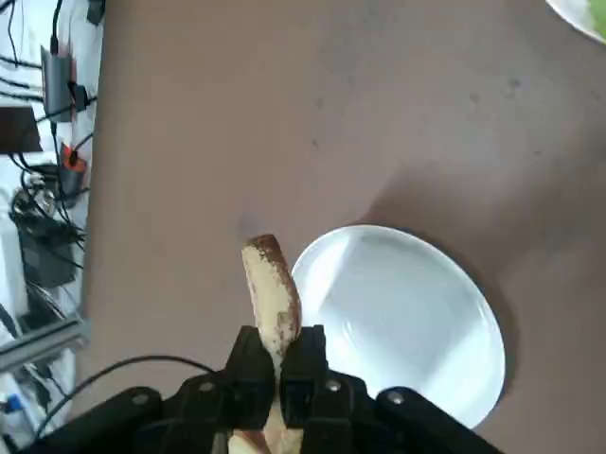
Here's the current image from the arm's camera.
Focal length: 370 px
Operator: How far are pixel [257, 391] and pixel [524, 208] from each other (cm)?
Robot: 20.1
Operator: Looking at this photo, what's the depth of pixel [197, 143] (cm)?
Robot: 39.5
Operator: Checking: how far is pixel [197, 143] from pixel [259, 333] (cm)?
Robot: 31.4
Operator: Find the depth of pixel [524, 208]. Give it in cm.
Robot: 22.7
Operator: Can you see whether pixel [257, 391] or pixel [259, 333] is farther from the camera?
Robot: pixel [259, 333]
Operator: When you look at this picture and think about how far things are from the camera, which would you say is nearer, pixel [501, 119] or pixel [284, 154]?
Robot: pixel [501, 119]
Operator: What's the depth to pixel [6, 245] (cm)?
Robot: 67.4
